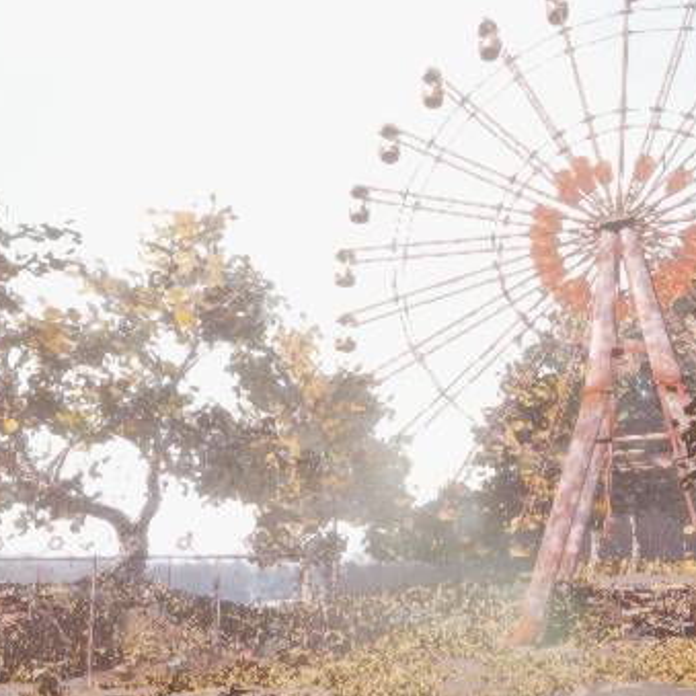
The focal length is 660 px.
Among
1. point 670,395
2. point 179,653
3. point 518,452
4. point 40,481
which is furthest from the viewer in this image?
point 518,452

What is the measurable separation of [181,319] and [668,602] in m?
39.7

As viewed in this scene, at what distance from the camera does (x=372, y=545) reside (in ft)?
234

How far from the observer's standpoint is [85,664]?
35964mm

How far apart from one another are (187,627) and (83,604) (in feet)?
20.2

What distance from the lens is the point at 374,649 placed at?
37399 millimetres

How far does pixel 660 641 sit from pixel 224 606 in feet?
98.5

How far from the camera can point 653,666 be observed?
26.6 metres

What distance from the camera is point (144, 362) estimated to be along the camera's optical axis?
4282 centimetres

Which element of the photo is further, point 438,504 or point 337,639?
point 438,504

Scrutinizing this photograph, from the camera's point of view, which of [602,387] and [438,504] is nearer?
[602,387]

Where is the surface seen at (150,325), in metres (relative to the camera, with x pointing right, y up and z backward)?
(-14.80, 1.20, -53.81)

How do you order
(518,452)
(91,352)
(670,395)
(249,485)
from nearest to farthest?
(670,395) → (91,352) → (518,452) → (249,485)

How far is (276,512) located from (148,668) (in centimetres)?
3771

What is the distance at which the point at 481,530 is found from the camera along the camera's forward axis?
2509 inches

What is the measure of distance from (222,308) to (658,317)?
32773 millimetres

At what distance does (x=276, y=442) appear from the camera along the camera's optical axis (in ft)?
163

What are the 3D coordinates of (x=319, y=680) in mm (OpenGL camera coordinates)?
(-1305, -14934, -27807)

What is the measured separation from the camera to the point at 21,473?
151ft

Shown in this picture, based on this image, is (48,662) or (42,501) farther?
(42,501)

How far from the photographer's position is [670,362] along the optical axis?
3815 centimetres

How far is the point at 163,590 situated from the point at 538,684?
101 ft

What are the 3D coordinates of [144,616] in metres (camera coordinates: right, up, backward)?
(-12.54, -16.93, -40.62)
